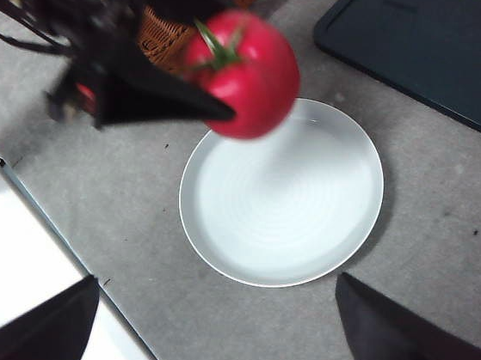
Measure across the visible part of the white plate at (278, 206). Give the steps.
True size ≈ 18.3 cm
Edges: (185, 233), (379, 162)
Size in the image = √((379 - 185)² + (233 - 162)²) = 207 px
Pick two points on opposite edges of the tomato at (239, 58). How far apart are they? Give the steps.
True size ≈ 7.7 cm
Edges: (223, 12), (265, 132)
Size in the image = √((265 - 223)² + (132 - 12)²) = 127 px
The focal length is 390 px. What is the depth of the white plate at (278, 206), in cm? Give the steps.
Distance from the camera = focal length · true size / size in the image = 390 · 18.3 / 207 = 34.5 cm
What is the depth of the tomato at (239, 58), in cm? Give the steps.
Distance from the camera = focal length · true size / size in the image = 390 · 7.7 / 127 = 23.6 cm
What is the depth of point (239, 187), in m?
0.380
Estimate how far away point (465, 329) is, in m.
0.281
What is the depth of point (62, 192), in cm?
45.8
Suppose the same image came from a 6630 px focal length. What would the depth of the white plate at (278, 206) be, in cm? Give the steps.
Distance from the camera = focal length · true size / size in the image = 6630 · 18.3 / 207 = 586.1 cm
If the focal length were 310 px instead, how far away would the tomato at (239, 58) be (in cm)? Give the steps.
Distance from the camera = focal length · true size / size in the image = 310 · 7.7 / 127 = 18.8 cm
